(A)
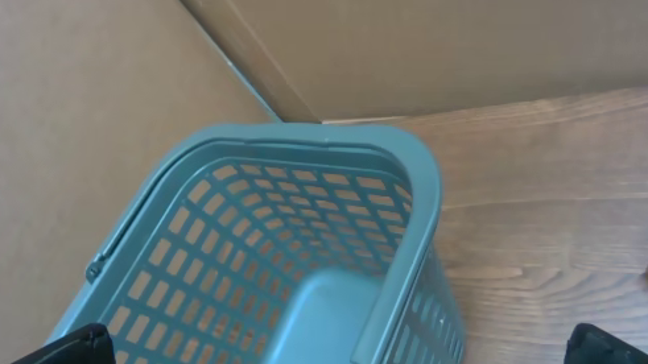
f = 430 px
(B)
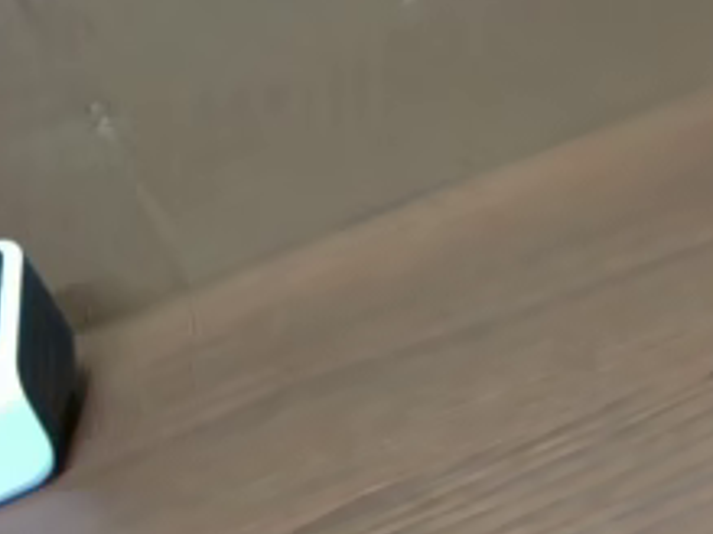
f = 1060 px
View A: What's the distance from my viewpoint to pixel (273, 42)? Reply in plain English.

Roughly 72 cm from the viewpoint.

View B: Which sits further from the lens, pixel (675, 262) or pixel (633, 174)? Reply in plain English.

I'd go with pixel (633, 174).

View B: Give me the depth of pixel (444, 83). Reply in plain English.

Roughly 61 cm from the viewpoint.

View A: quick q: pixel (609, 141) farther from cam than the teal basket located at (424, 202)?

Yes.

